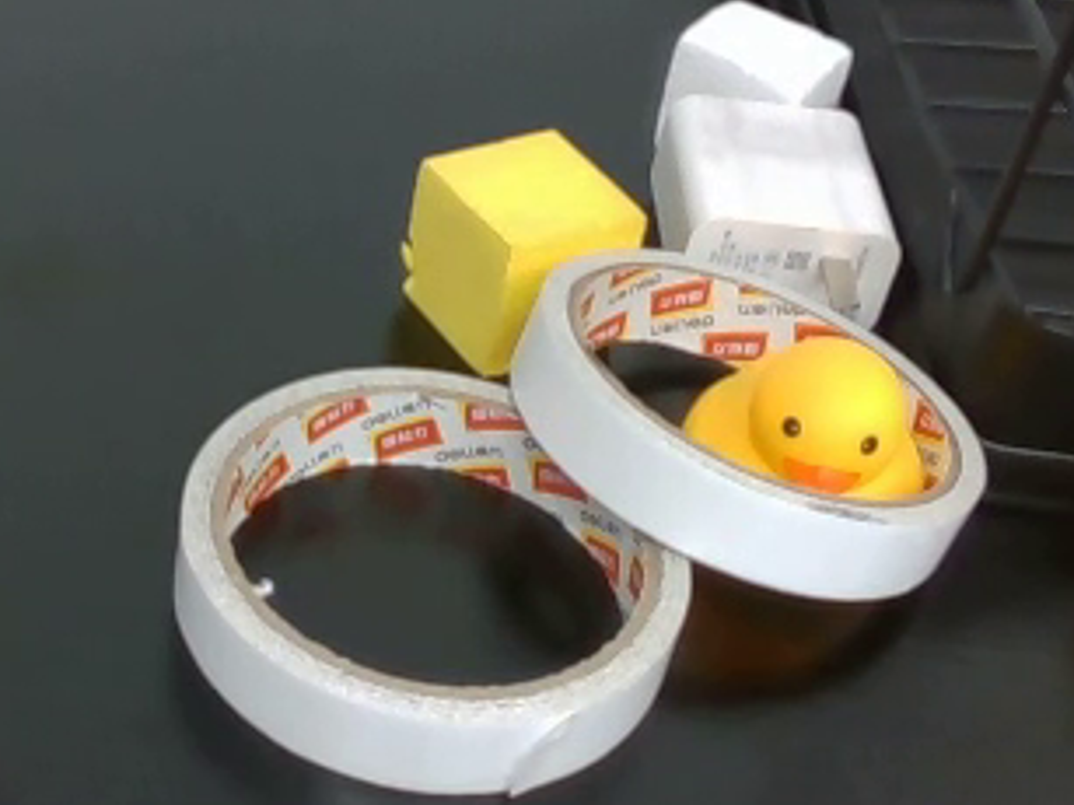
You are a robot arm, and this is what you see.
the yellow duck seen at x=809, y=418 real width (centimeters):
4.0
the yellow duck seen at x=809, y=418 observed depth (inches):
15.5
